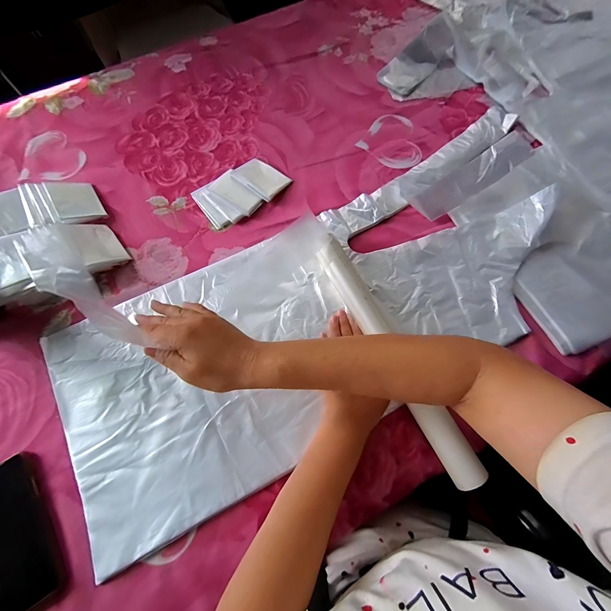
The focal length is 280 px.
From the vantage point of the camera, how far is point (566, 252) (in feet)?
1.39

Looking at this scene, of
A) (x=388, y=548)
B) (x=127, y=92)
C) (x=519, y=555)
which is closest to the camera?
(x=519, y=555)

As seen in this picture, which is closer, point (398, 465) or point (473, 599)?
point (473, 599)

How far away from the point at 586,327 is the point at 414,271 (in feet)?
0.81

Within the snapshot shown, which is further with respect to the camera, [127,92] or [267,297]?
[127,92]

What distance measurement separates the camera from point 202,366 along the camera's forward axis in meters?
0.25

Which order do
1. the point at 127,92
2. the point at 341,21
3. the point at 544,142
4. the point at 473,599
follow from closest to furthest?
the point at 473,599 → the point at 544,142 → the point at 127,92 → the point at 341,21

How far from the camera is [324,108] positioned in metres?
0.55

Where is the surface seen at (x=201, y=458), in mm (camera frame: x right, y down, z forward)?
(-131, 192, 354)

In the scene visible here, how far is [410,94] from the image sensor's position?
55.1 centimetres

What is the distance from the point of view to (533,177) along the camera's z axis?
476 mm

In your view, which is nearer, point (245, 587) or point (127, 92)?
point (245, 587)

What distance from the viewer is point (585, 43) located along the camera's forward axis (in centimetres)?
55.2

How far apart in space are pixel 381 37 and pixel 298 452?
2.712 feet

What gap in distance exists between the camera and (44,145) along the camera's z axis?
51.8cm

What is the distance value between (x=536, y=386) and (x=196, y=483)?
37.0 centimetres

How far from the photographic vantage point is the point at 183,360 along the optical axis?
26.0cm

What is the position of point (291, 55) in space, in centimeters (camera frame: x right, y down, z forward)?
(-3.0, -52.1, 58.7)

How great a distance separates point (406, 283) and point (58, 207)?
551mm

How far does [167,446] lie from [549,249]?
2.008 feet

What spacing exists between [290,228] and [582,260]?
0.44 m

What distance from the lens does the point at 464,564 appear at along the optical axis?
0.21 meters

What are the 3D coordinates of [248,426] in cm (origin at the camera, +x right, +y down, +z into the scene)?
(-7.4, 15.8, 36.6)
